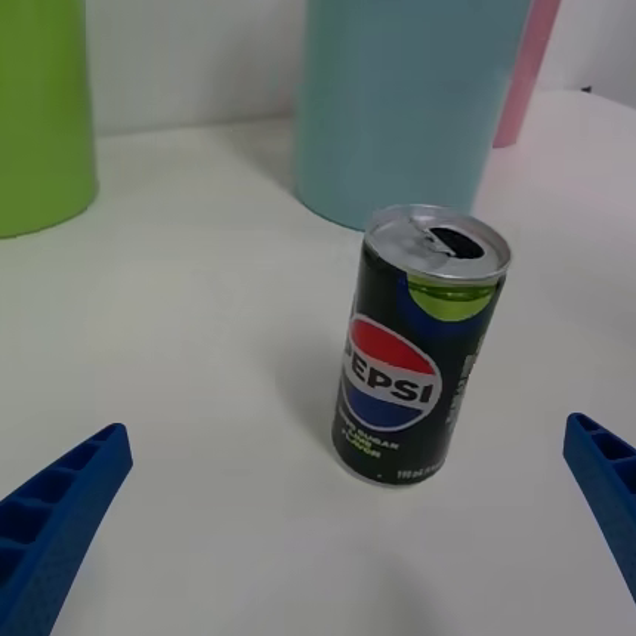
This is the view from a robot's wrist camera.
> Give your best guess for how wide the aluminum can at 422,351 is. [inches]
1.9 inches.
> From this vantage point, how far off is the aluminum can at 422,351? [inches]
7.8 inches.
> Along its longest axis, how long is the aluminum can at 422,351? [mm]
113 millimetres.
